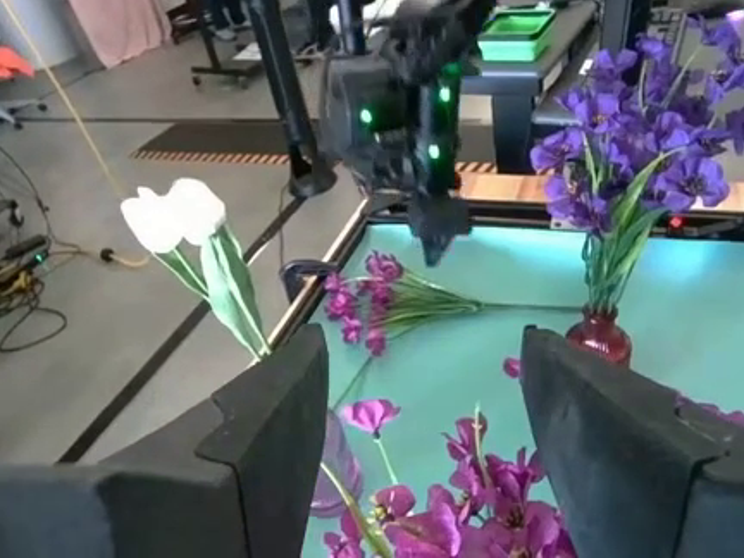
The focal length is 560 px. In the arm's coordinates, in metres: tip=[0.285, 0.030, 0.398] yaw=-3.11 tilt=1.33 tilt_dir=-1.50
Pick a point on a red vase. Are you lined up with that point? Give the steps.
Red vase: at (596, 333)
Spot straight below the gripper: below the picture
Offset right in the picture ≈ 0.145 m
Offset up in the picture ≈ 0.295 m
Picture right, in the arm's axes = (cos(yaw), sin(yaw)) = (cos(-3.11), sin(-3.11)) = (-1.000, -0.032)
Picture up, in the arm's axes = (-sin(yaw), cos(yaw)) = (0.032, -1.000)
Move = offset right × picture right + offset up × picture up = 0.145 × (-1.000, -0.032) + 0.295 × (0.032, -1.000) = (-0.136, -0.300) m
Target = tip + move = (0.285, 0.030) + (-0.136, -0.300) = (0.149, -0.270) m
Length of the move = √((-0.136)² + (-0.300)²) = 0.329 m
Lined up (within 0.02 m)? 0.329 ≥ 0.02, so no
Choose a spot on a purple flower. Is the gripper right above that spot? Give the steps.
Purple flower: at (691, 179)
Spot straight below the gripper: below the picture
Offset right in the picture ≈ 0.187 m
Offset up in the picture ≈ 0.262 m
Picture right, in the arm's axes = (cos(yaw), sin(yaw)) = (cos(-3.11), sin(-3.11)) = (-1.000, -0.032)
Picture up, in the arm's axes = (-sin(yaw), cos(yaw)) = (0.032, -1.000)
Move = offset right × picture right + offset up × picture up = 0.187 × (-1.000, -0.032) + 0.262 × (0.032, -1.000) = (-0.179, -0.268) m
Target = tip + move = (0.285, 0.030) + (-0.179, -0.268) = (0.106, -0.238) m
Length of the move = √((-0.179)² + (-0.268)²) = 0.322 m
Lined up (within 0.02 m)? 0.322 ≥ 0.02, so no
